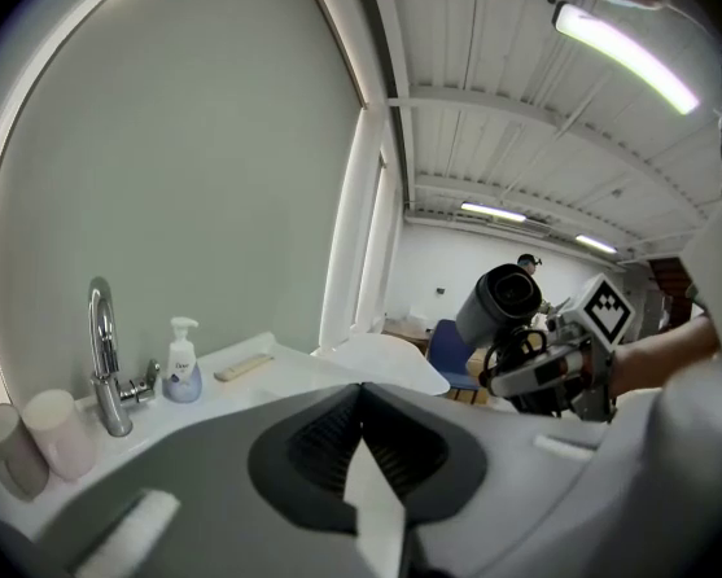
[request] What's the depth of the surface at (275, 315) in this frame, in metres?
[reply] The estimated depth of the surface at (275, 315) from the camera is 0.907 metres.
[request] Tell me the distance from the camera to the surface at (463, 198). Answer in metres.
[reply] The z-distance from the camera to the surface at (463, 198) is 3.294 metres.
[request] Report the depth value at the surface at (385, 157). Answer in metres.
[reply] The surface at (385, 157) appears at a camera distance of 2.124 metres.
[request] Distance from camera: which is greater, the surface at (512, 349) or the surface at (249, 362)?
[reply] Of the surface at (512, 349) and the surface at (249, 362), the more distant from the viewpoint is the surface at (249, 362).
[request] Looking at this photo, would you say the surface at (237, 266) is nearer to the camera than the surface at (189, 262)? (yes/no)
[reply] no
